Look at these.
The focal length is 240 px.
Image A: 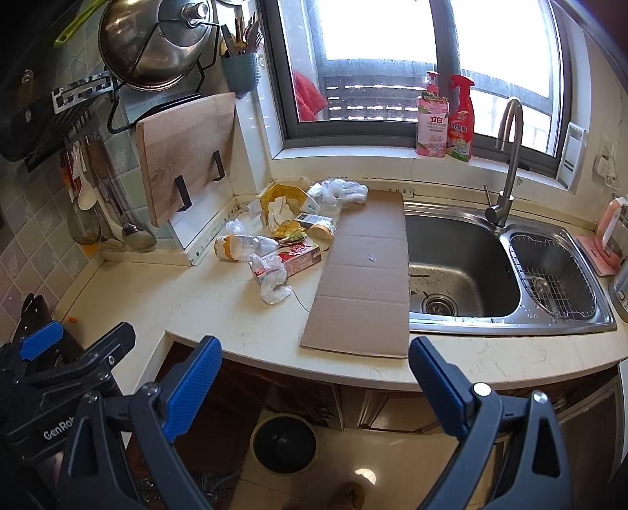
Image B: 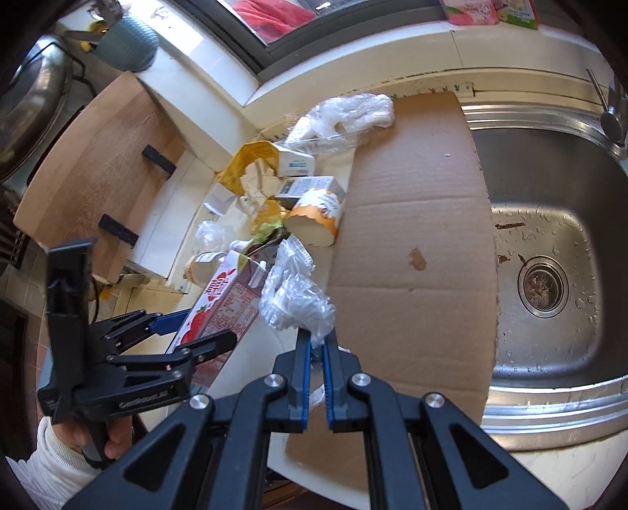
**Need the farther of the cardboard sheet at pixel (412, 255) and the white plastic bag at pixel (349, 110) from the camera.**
The white plastic bag is deeper.

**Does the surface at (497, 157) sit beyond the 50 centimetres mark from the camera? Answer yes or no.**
no

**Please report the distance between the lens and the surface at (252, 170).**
The depth is 34.7 centimetres.

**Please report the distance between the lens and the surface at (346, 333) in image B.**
21.1 centimetres from the camera.

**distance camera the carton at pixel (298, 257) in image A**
Approximately 46.0 centimetres.

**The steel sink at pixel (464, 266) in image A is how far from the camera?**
Roughly 64.7 centimetres from the viewpoint.

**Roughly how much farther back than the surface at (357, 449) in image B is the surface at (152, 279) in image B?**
28.6 centimetres.

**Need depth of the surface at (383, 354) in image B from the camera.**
That's 18.4 centimetres.

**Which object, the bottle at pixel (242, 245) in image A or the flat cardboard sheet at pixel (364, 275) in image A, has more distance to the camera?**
the bottle

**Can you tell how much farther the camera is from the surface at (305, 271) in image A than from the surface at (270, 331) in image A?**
Something like 9.3 centimetres.

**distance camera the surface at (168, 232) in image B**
It's roughly 41.3 centimetres from the lens.

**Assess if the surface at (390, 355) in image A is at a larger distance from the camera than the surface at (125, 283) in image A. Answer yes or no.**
no

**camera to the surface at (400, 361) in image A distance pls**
Approximately 32.0 centimetres.

